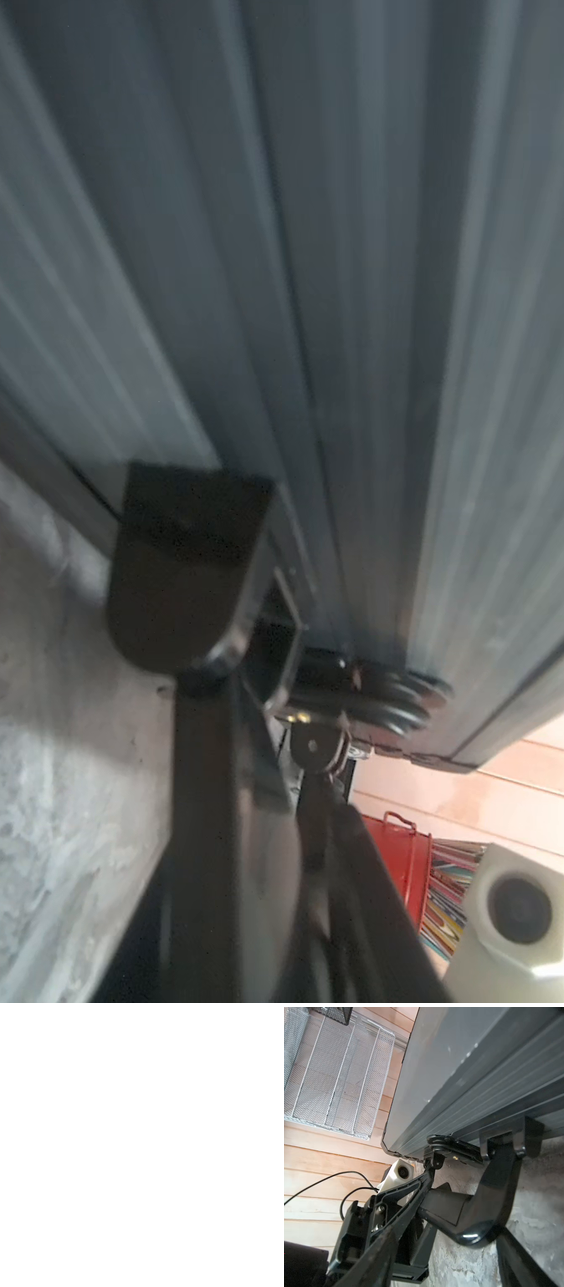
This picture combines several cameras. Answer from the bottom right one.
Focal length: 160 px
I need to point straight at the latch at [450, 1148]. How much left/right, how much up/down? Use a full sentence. The lateral and vertical move bringing the gripper in line with the latch at [450, 1148] is 0.2 cm right and 2.9 cm up.
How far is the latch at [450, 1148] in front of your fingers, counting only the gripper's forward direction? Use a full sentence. The latch at [450, 1148] lies ahead of the gripper tips, along the gripper axis, by 4.9 cm.
